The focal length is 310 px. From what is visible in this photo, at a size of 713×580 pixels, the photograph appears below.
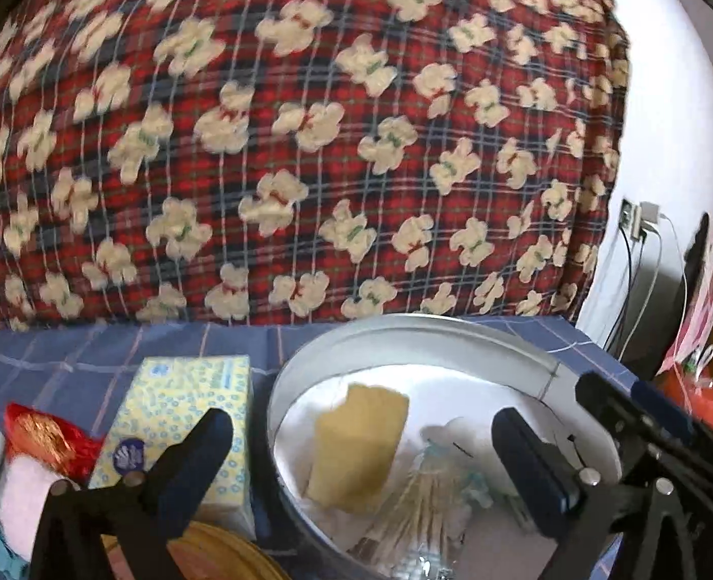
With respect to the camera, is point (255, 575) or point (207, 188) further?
point (207, 188)

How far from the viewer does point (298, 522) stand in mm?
107

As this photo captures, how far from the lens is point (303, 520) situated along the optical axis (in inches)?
3.97

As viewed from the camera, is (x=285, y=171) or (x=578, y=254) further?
(x=578, y=254)

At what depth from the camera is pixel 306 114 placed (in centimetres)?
29.6

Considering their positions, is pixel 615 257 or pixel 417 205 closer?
pixel 417 205

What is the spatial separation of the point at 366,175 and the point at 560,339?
409mm

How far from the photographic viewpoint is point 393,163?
0.36 metres

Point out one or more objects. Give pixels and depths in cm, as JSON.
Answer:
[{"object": "yellow rectangular sponge", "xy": [358, 448], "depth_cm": 14.4}, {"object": "round shiny metal tin", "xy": [422, 330], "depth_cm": 31.2}]

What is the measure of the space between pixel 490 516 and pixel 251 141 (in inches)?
15.15

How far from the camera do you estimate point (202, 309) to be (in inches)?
13.99

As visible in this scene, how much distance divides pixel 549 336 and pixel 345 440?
45.4cm

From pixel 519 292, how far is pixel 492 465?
15.96 inches

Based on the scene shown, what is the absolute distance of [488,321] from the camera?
0.47m

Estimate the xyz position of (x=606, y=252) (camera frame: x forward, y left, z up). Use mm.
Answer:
(554, -579, 105)

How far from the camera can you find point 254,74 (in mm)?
255

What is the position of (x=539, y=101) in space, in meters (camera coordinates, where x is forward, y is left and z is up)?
(0.361, -0.281, 0.305)

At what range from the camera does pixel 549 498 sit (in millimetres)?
57
